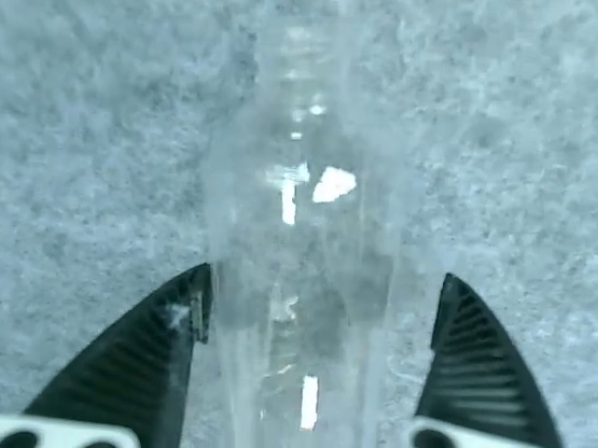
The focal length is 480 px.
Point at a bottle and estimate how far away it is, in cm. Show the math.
Pixel: (300, 213)
Edge pixels: (209, 235), (396, 232)
Apparent size = √((396 − 209)² + (235 − 232)²) = 187 px
Real size ≈ 5.1 cm
Depth = focal length × real size / apparent size = 480 × 5.1 / 187 = 13.1 cm
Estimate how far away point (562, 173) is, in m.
0.12
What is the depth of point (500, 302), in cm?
13.7
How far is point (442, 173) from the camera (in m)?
0.12
